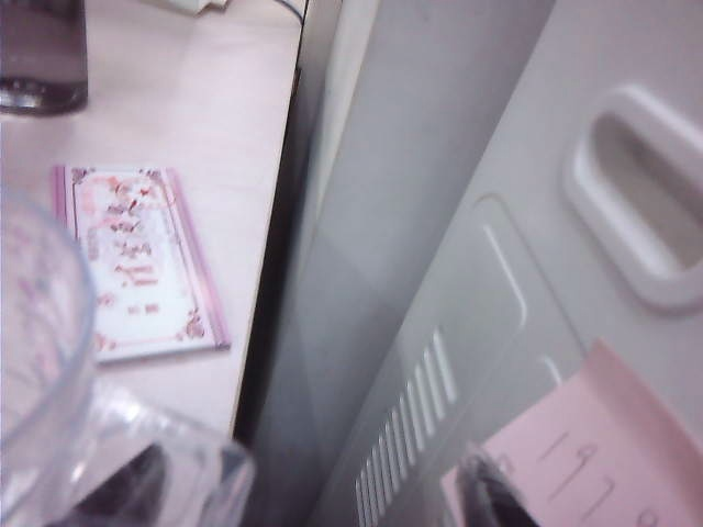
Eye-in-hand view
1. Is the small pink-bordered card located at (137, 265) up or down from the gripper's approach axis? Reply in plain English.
In the gripper's own frame, pointing straight at the small pink-bordered card located at (137, 265) requires the gripper to move down.
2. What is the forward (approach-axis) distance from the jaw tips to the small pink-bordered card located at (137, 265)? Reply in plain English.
The small pink-bordered card located at (137, 265) lies ahead of the gripper tips, along the gripper axis, by 5.2in.
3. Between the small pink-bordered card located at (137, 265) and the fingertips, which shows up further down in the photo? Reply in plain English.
The fingertips are further down in the photo.
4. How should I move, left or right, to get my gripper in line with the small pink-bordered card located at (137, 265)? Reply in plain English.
With respect to the fingers, the small pink-bordered card located at (137, 265) is located on the left.
